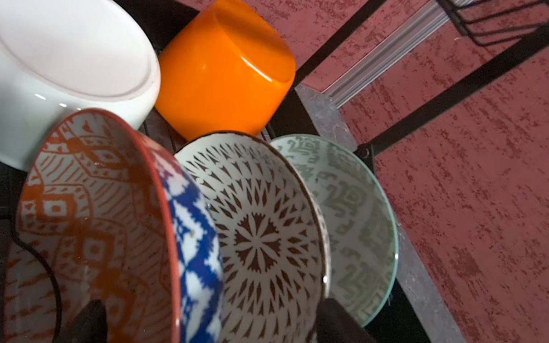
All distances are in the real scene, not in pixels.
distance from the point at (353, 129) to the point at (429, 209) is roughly 186 mm
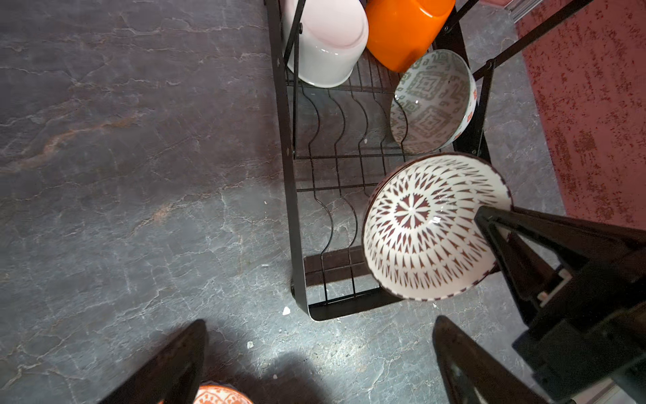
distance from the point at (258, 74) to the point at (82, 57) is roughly 181 mm
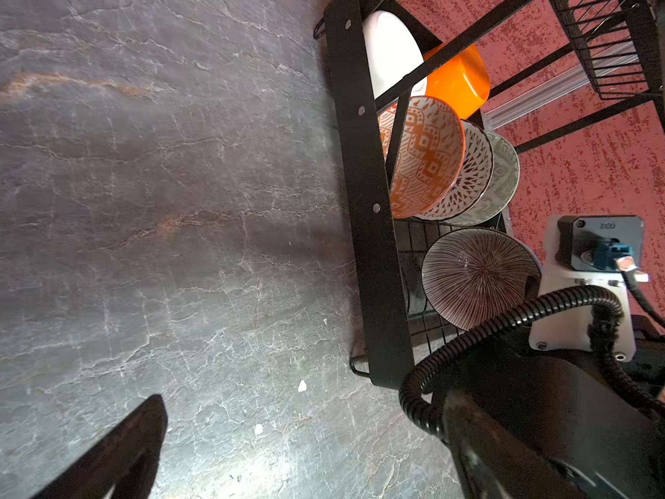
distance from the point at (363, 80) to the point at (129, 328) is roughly 284 mm
